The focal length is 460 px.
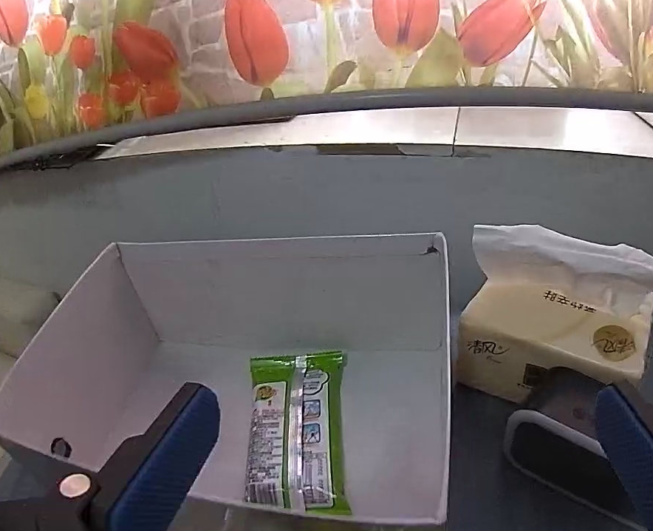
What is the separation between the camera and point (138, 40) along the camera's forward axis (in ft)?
1.36

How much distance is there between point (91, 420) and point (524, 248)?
36.1 centimetres

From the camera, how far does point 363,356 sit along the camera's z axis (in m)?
0.38

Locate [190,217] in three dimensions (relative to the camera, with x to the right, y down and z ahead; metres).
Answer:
(-0.178, -0.061, 0.571)

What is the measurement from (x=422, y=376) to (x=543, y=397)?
0.12 m

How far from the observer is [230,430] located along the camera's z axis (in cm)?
34.3

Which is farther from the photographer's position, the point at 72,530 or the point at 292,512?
the point at 292,512

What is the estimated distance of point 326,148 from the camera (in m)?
0.46

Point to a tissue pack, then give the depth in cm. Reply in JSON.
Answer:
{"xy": [558, 328], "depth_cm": 27.2}

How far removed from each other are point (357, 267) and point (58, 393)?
256mm

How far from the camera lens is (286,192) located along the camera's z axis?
506 millimetres

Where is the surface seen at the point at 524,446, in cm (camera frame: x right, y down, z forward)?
(12.4, 11.9, 25.7)

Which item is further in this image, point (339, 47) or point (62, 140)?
point (62, 140)

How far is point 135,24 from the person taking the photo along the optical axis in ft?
1.33

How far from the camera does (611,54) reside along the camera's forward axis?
32.1 centimetres

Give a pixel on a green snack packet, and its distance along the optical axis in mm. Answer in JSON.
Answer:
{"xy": [295, 428], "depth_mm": 317}

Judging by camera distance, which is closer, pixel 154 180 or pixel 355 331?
pixel 355 331

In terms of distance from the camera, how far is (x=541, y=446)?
0.798 ft

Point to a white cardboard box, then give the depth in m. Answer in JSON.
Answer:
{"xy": [159, 293], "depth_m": 0.400}

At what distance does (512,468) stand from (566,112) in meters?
0.40
